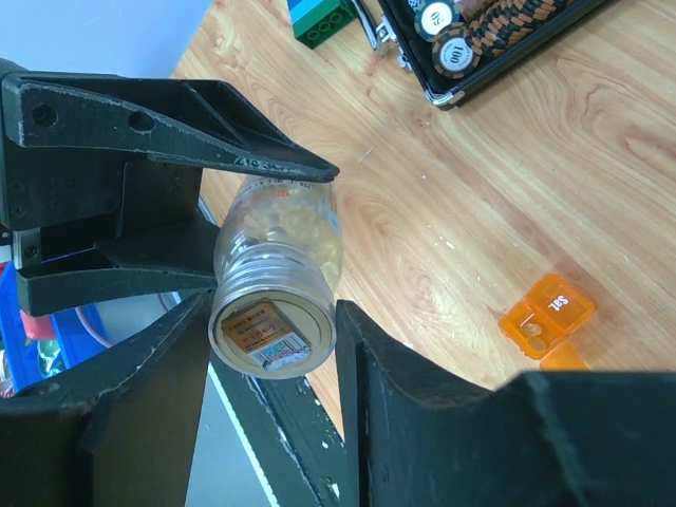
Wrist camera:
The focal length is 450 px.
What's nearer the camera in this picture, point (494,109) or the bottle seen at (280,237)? The bottle seen at (280,237).
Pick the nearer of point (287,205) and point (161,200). Point (287,205).
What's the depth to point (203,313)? Around 132 millimetres.
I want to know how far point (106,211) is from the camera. Around 196 millimetres.
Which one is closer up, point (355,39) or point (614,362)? Point (614,362).
